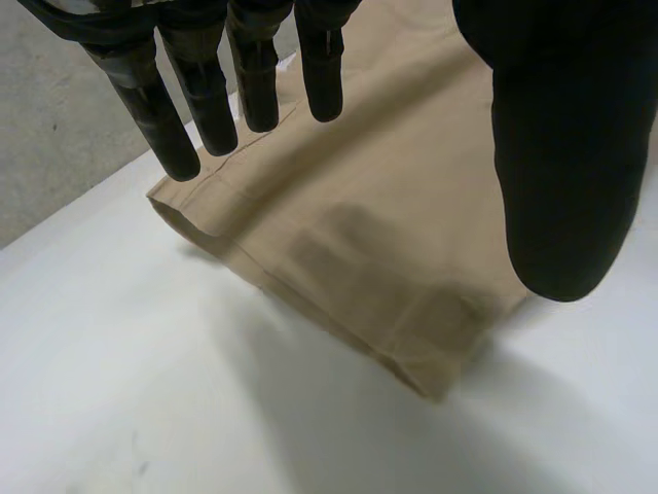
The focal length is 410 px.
**Question:** Depth of the surface at (45,174) from the viewer?
1. 0.616 metres
2. 0.295 metres
3. 0.205 metres
4. 0.427 metres
**Answer:** 1

**Question:** How far into the scene is the surface at (15,169), counting from the camera?
1. 0.938 metres
2. 0.595 metres
**Answer:** 2

**Question:** Distance of the surface at (67,118) from the lens?
1. 0.608 metres
2. 0.297 metres
**Answer:** 1

**Question:** I'd like the distance from the camera to the surface at (37,248).
1. 0.161 metres
2. 1.025 metres
3. 0.553 metres
4. 0.298 metres
**Answer:** 3

**Question:** Checking: how far is the surface at (34,135) from my camera right now?
1. 0.593 metres
2. 1.243 metres
3. 2.606 metres
**Answer:** 1

